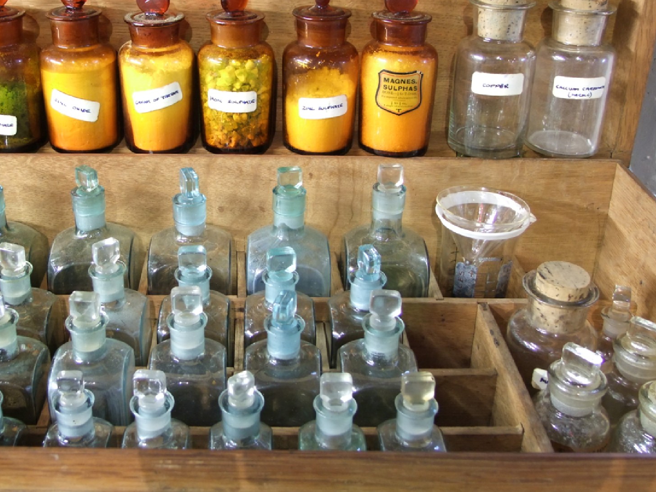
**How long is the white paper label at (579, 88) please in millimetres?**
Around 44 mm.

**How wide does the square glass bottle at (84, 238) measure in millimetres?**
Around 74 mm.

